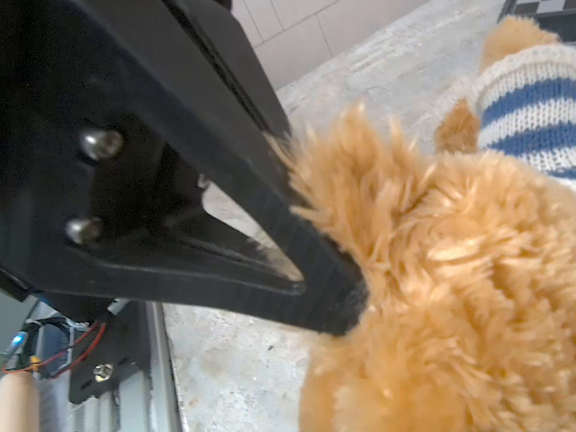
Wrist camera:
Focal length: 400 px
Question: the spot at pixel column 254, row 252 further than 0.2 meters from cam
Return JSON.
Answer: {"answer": false}

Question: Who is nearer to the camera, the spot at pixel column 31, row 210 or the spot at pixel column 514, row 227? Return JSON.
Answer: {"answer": "spot at pixel column 514, row 227"}

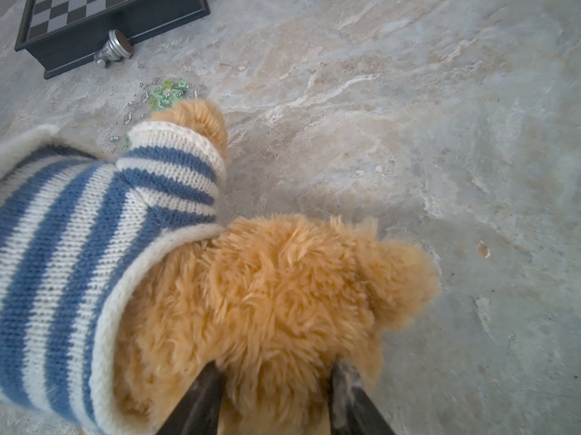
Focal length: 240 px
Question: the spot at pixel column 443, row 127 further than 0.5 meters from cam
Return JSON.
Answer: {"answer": false}

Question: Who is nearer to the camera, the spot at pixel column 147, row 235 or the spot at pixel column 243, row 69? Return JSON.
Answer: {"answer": "spot at pixel column 147, row 235"}

